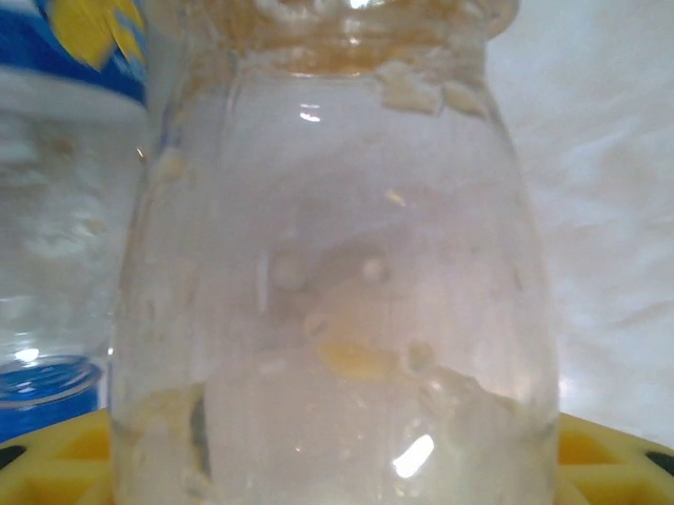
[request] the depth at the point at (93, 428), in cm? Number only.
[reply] 7.0
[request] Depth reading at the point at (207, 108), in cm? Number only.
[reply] 13.6
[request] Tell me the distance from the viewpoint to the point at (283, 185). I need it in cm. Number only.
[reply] 13.9
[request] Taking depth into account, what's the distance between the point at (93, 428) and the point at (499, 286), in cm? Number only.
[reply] 12.3
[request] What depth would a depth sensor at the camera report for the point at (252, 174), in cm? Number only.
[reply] 13.8
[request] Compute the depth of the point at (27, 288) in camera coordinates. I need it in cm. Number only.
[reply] 14.1
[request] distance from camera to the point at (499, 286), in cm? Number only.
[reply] 14.2
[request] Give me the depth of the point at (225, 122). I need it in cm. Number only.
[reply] 13.7
